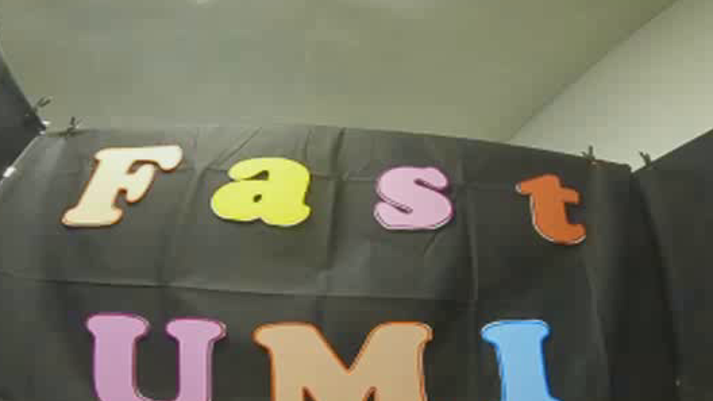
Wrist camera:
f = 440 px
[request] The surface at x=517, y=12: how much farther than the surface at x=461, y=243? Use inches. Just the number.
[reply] 50.3
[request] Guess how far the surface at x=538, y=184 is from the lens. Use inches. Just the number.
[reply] 42.6
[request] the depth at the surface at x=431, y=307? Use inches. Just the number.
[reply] 32.7
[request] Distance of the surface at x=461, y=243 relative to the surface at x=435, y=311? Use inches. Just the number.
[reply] 8.0
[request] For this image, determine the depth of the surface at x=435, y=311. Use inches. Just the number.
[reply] 32.5
